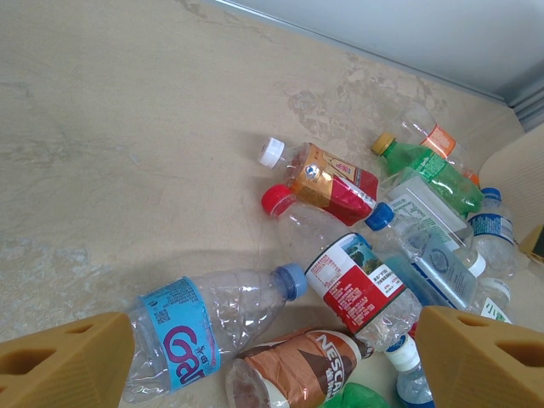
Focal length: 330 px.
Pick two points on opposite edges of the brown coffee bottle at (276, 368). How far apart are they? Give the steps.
Physical span ≈ 10.1 cm
Edge pixels: (230, 368), (354, 368)
Span in pixels = 354 - 230 = 124 px
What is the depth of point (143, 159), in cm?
31.4
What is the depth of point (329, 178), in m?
0.337
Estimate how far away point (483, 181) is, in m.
0.562
